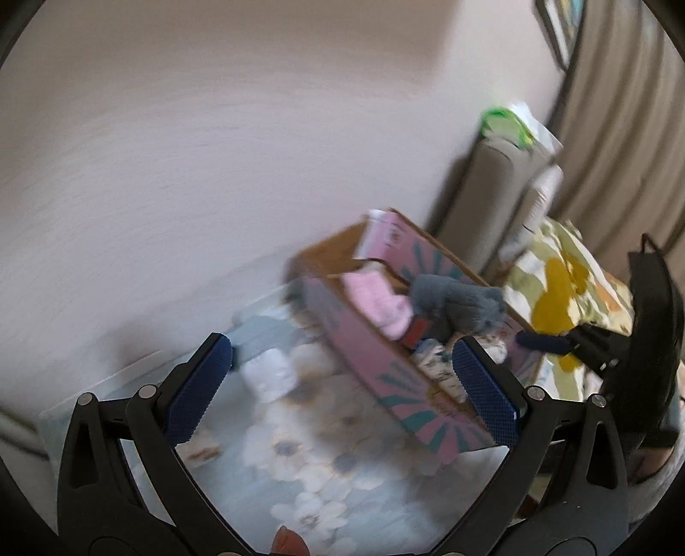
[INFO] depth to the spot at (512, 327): 0.307 metres
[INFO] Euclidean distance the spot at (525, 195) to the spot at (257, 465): 0.839 metres
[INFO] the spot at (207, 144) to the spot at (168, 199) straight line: 0.055 metres
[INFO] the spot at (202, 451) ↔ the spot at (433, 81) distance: 0.546 metres
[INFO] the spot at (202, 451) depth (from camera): 0.212 metres
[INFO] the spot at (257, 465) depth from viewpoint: 0.219 metres
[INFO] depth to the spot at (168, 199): 0.174 metres
